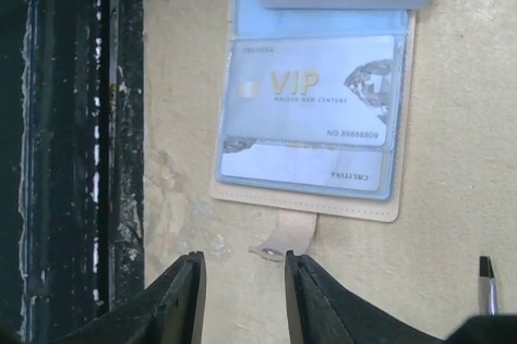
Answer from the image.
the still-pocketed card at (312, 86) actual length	91 mm
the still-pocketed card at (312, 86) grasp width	53 mm
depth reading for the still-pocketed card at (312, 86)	241 mm
